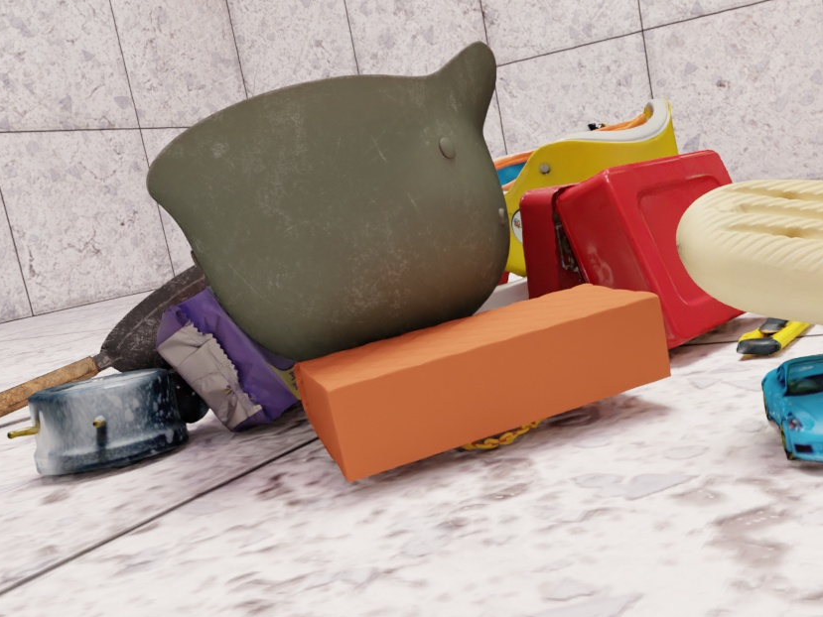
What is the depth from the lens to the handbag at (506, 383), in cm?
48.3
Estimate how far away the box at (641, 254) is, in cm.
63.6
